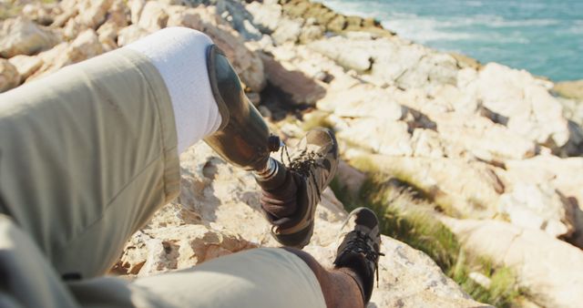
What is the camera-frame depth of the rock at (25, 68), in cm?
535.2
